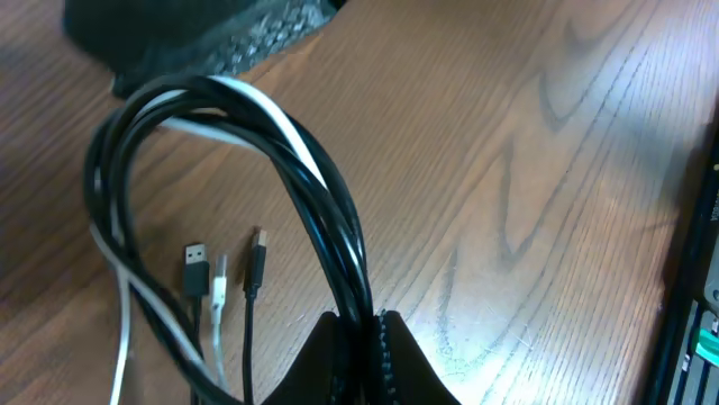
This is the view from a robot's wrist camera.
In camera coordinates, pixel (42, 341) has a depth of 209 mm.
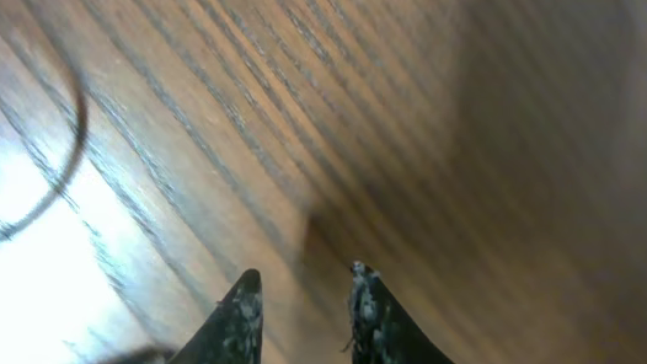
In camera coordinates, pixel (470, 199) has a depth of 135 mm.
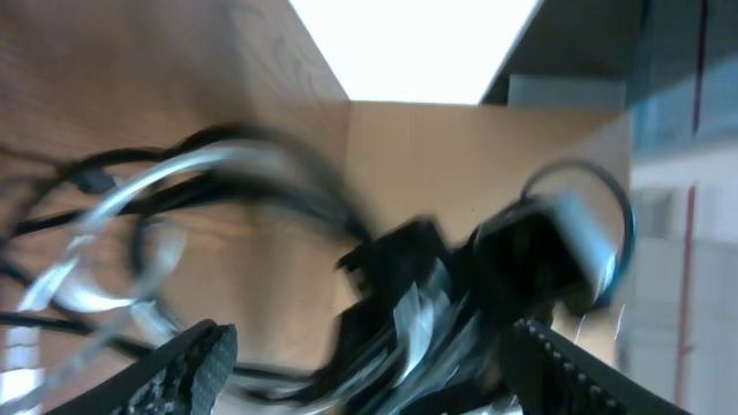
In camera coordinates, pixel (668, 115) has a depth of 2555 mm.
